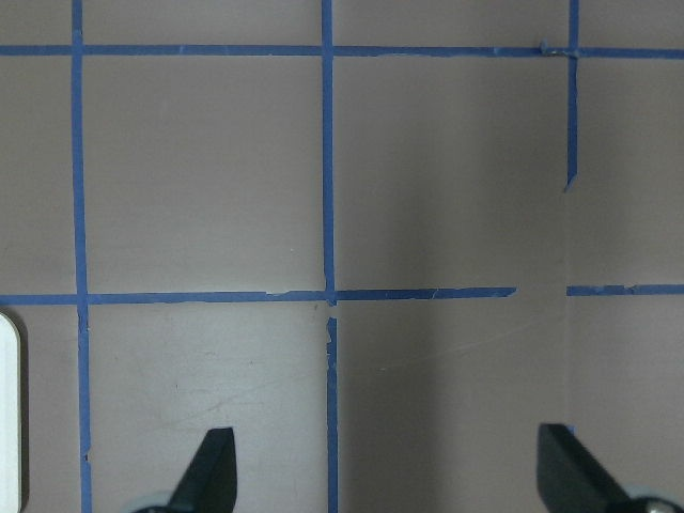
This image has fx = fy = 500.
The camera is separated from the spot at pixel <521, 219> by 49 cm.
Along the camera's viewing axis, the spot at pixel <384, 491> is 49 cm out.
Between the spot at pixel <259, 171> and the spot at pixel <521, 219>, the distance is 26 cm.
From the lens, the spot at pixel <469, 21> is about 49 cm away.
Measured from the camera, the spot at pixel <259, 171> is 48 cm away.
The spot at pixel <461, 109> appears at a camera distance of 49 cm.
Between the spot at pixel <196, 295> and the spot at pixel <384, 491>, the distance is 27 cm.
